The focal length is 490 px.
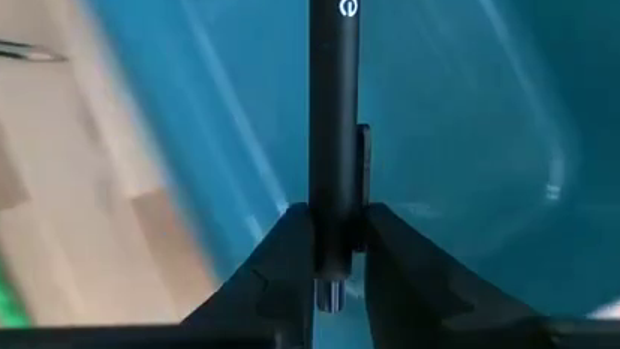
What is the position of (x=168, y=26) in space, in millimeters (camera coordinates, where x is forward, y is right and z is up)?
(238, -71, 75)

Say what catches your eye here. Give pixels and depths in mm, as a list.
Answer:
- black pen (334, 23): 95 mm

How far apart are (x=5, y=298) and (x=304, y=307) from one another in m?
0.22

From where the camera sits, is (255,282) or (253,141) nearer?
(255,282)

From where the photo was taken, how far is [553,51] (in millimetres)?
247

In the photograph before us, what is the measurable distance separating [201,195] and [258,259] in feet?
0.56

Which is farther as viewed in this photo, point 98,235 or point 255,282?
point 98,235

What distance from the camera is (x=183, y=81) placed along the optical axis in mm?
239

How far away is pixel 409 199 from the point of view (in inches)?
9.94

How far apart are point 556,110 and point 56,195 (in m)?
0.26

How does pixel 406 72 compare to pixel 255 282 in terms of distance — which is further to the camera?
pixel 406 72

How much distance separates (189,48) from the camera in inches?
9.42

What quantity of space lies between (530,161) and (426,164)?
0.06m

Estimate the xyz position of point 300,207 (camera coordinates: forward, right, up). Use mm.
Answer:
(106, -2, -7)

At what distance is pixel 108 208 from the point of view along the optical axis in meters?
0.24

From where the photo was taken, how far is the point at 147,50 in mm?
236

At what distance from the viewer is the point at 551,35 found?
24.5 cm

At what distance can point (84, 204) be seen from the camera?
23.6 centimetres
